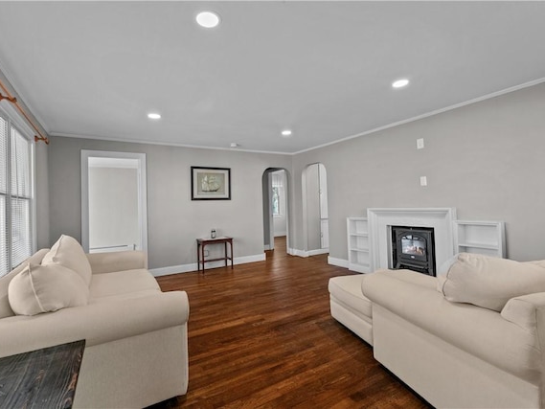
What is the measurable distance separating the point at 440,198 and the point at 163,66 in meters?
3.56

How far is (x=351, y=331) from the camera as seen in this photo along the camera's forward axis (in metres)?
2.44

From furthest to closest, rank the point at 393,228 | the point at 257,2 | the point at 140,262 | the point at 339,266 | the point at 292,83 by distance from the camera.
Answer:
the point at 339,266
the point at 393,228
the point at 140,262
the point at 292,83
the point at 257,2

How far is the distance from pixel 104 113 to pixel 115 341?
2.80m

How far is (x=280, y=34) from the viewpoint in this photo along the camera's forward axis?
1.73 metres

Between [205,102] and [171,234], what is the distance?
2.68m

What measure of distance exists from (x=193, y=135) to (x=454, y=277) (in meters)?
3.89

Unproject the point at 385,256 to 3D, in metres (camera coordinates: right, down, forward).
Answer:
(1.78, 0.82, 4.11)

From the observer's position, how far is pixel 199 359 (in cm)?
201

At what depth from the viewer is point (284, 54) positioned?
6.44ft

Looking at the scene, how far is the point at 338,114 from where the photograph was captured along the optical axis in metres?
3.42

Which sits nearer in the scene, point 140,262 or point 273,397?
point 273,397

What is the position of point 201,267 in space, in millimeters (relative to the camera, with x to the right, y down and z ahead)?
(-1390, 1229, 4871)

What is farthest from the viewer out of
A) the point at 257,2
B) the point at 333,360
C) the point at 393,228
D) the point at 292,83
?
the point at 393,228

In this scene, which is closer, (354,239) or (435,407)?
(435,407)

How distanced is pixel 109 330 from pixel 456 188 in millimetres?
3817

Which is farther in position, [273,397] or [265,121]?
[265,121]

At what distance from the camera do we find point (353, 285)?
2.40 m

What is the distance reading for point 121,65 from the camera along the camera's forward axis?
2.01m

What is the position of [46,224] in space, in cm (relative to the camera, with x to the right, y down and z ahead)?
(-316, 28, 340)

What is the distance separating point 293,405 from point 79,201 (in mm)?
4074

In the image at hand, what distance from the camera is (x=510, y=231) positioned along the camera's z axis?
2.85 metres

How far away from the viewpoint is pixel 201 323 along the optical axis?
2.64 metres
